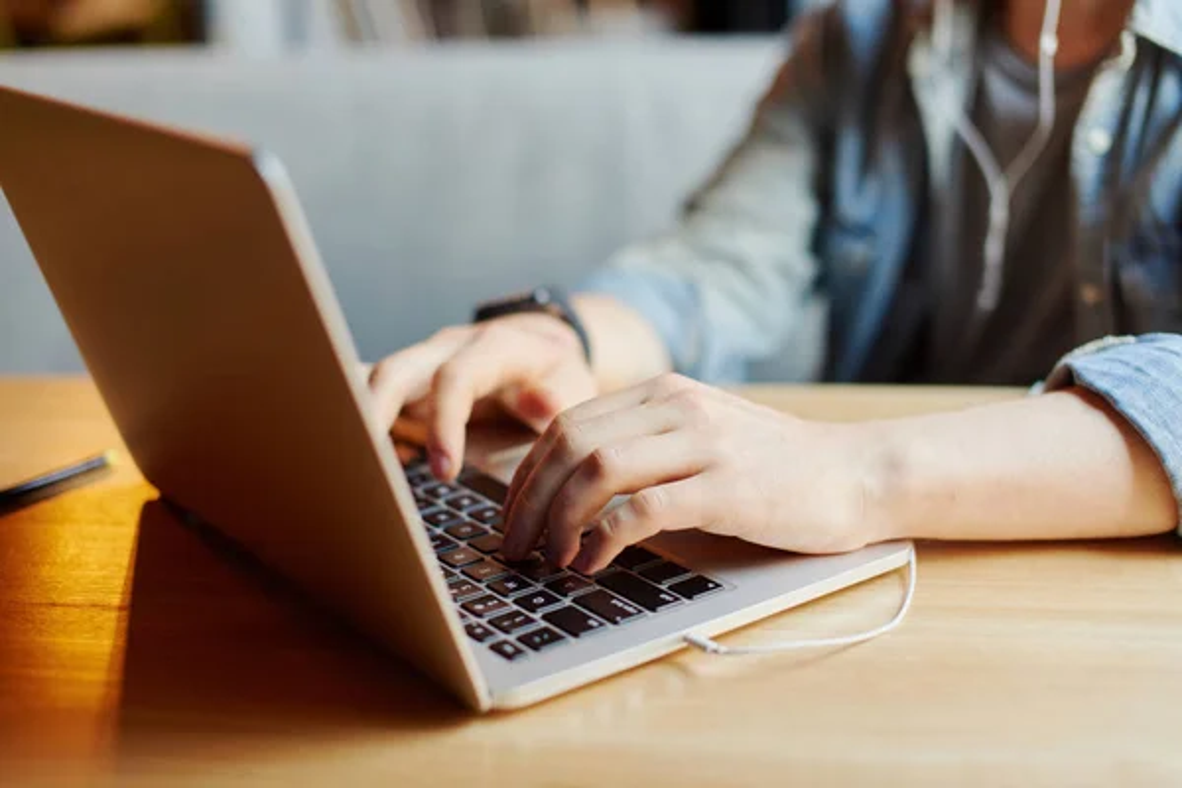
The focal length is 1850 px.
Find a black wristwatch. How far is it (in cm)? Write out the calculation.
Position in the image: (540, 306)
Endpoints: (477, 306), (582, 322)
Apparent size = √((582 − 477)² + (322 − 306)²) = 106 px
Actual size ≈ 6.6 cm
Distance = focal length × actual size ÷ apparent size = 1850 × 6.6 ÷ 106 = 115.2 cm
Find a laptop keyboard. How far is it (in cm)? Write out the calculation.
Position in the image: (532, 582)
Endpoints: (422, 519), (722, 590)
Apparent size = √((722 − 422)² + (590 − 519)²) = 308 px
Actual size ≈ 13.8 cm
Distance = focal length × actual size ÷ apparent size = 1850 × 13.8 ÷ 308 = 82.9 cm
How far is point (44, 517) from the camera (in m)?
0.975
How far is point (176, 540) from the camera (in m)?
0.940
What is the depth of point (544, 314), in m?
1.159
